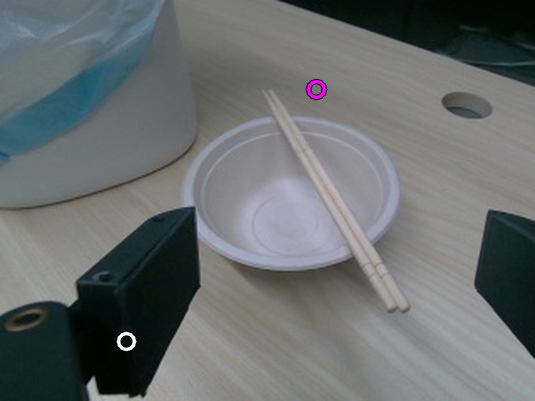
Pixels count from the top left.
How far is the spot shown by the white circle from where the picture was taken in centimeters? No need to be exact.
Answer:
7
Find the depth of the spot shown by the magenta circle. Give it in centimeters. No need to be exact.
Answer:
38
